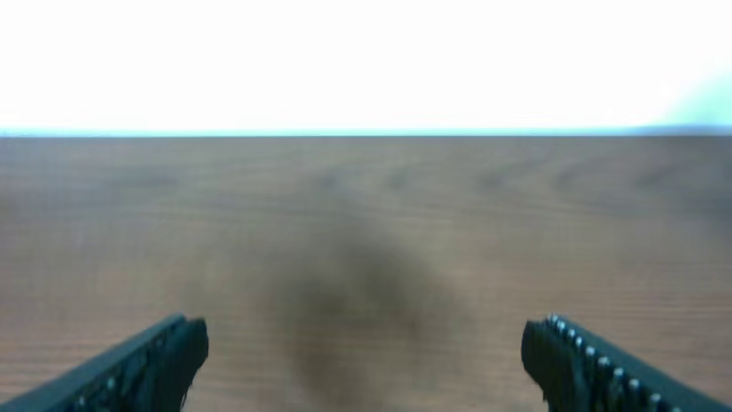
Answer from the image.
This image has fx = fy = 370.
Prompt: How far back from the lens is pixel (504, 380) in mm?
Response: About 306 mm

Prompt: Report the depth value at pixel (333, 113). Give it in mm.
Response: About 488 mm

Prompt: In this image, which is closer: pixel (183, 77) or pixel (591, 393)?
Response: Pixel (591, 393)

